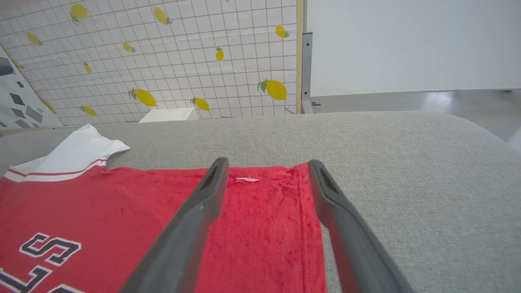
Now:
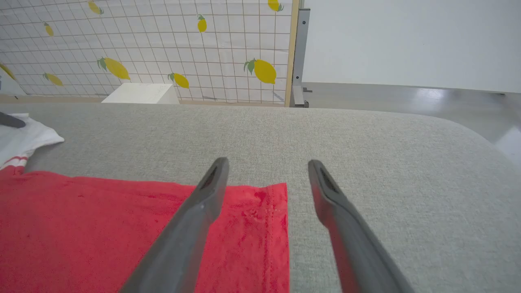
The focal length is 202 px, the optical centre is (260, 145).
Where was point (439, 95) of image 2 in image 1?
[447, 98]
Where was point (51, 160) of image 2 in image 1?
[123, 162]
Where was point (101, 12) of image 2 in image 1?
[133, 50]
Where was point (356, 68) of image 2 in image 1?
[360, 79]
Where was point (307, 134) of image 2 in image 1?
[321, 130]
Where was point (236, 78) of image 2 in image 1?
[250, 98]
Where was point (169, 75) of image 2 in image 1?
[191, 100]
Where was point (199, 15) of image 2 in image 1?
[217, 47]
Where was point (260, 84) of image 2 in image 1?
[272, 101]
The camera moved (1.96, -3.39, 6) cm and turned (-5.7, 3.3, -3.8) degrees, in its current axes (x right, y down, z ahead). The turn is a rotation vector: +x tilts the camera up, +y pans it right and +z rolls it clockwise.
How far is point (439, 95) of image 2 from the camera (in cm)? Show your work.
Same point in image 1: (447, 98)
Lens distortion: small
With the camera's turn undone = (447, 98) rotated by (5.7, -3.3, 3.8) degrees = (434, 91)
Parallax in x = 434 − 439 = -5 px, too small to triangulate
Depth by eye ≈ 92.8 cm
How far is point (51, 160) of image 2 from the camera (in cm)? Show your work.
Same point in image 1: (123, 162)
Lens distortion: too large to triangulate
Depth by eye ≈ 21.6 cm
